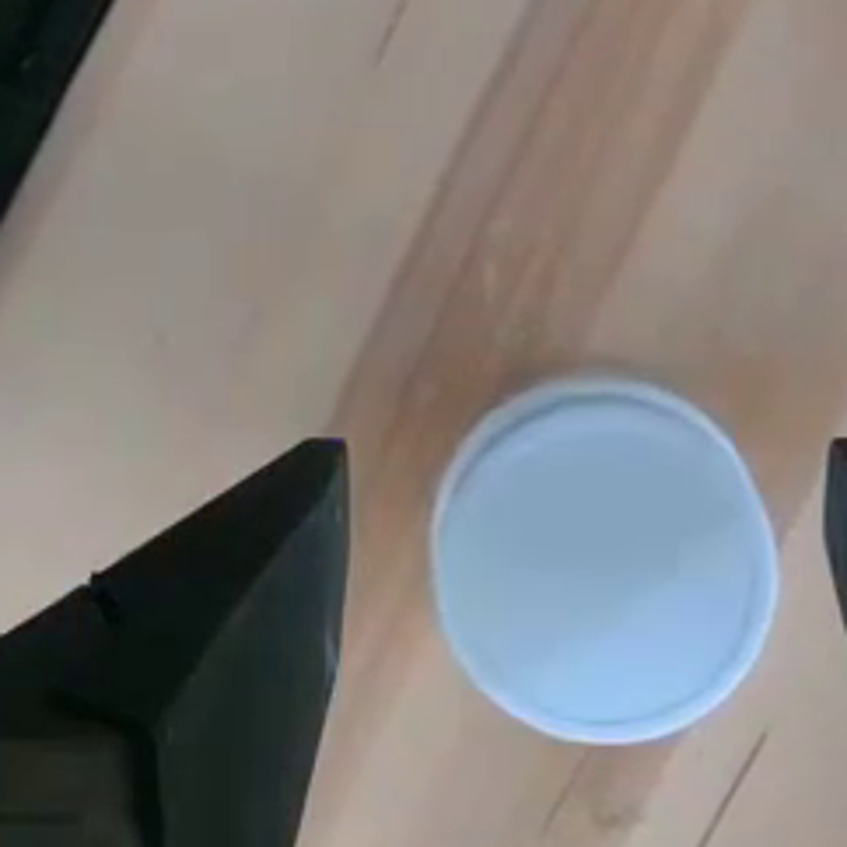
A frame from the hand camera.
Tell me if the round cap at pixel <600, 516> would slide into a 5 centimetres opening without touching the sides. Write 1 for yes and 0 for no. 1
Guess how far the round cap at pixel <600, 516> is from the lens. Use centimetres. Looks like 11.7 centimetres.
